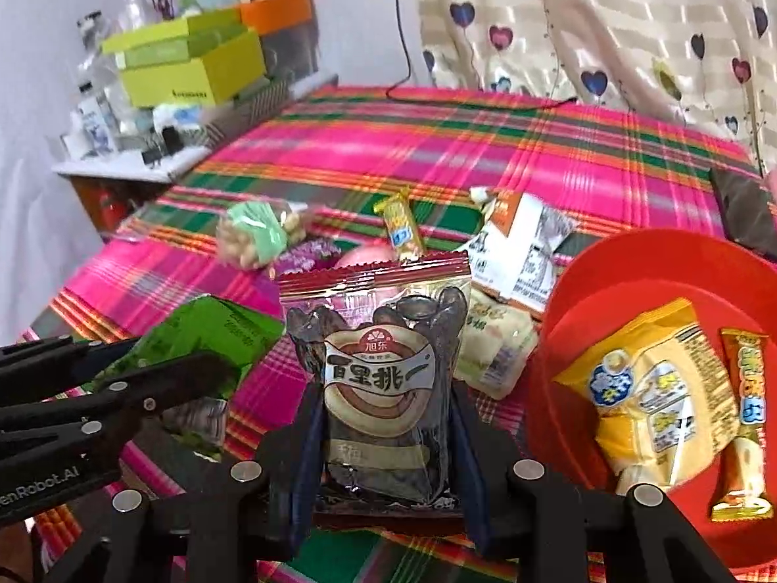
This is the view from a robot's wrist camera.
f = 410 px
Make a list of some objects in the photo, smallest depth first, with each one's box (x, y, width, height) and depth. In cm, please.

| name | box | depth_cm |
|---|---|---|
| clear plastic snack package | [278, 253, 193, 264] | 11.4 |
| yellow snack bag | [555, 298, 183, 196] | 14.4 |
| clear plastic snack package | [454, 288, 84, 112] | 22.5 |
| clear plastic snack package | [460, 187, 117, 132] | 25.0 |
| purple candy wrapper | [268, 237, 74, 42] | 28.1 |
| clear plastic snack package | [216, 198, 97, 72] | 30.0 |
| yellow snack bar | [373, 189, 54, 73] | 30.8 |
| yellow-green box | [102, 8, 139, 46] | 52.4 |
| yellow-green box | [119, 31, 147, 77] | 55.6 |

